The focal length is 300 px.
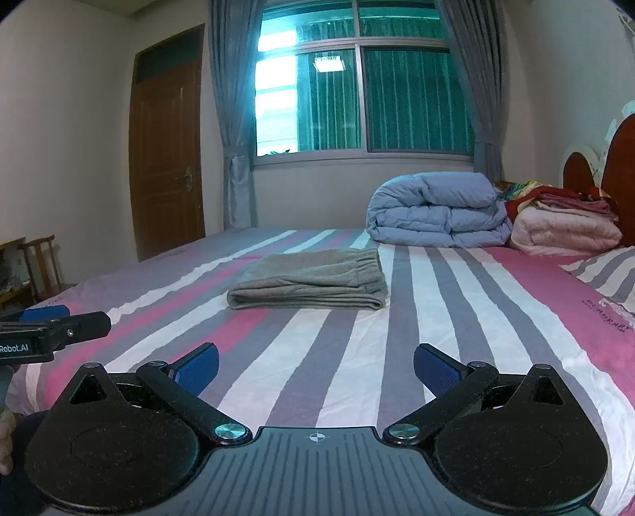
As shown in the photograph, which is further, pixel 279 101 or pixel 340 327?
pixel 279 101

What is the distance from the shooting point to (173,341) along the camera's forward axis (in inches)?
16.35

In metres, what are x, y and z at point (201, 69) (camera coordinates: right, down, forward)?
(-0.877, -1.491, 1.681)

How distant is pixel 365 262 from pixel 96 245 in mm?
2168

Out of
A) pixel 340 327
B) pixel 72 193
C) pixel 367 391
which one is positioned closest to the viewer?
pixel 367 391

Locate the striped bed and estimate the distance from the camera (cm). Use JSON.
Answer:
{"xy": [437, 330], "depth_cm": 42.7}

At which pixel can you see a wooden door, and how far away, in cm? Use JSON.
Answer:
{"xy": [169, 158], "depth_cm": 189.0}

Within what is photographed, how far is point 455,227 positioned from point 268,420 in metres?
0.944

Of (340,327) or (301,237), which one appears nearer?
(340,327)

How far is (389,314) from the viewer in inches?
19.43

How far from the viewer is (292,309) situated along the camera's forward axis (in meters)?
0.531

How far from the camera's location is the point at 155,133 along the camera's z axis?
185.3 cm

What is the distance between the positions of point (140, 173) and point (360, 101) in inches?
68.76

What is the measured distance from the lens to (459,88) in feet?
5.250

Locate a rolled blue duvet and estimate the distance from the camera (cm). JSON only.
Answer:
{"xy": [437, 210], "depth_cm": 99.9}

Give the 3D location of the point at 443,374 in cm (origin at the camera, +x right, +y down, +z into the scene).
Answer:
(4.4, 3.6, 9.7)

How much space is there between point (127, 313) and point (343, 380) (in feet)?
1.640

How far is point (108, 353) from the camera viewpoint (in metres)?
0.374

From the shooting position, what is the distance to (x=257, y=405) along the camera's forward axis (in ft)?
0.927

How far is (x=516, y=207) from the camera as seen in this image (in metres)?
0.891
